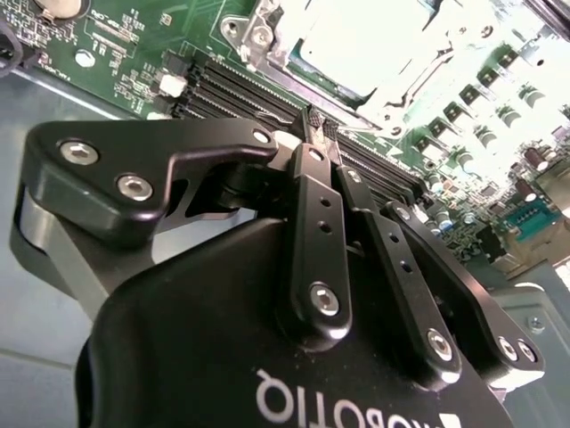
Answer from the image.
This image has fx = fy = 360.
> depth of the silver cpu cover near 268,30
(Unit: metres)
I'd say 0.145 m.
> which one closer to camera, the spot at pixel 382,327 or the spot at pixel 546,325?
I'd say the spot at pixel 382,327.
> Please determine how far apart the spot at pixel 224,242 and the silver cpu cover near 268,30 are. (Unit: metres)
It comes to 0.104 m.
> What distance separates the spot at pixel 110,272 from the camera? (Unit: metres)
I'd say 0.069 m.
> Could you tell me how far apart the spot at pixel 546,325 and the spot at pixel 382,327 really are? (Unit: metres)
I get 0.151 m.
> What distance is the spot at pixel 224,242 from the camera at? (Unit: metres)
Its depth is about 0.081 m.
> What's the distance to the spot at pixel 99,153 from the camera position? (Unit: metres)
Depth: 0.076 m.
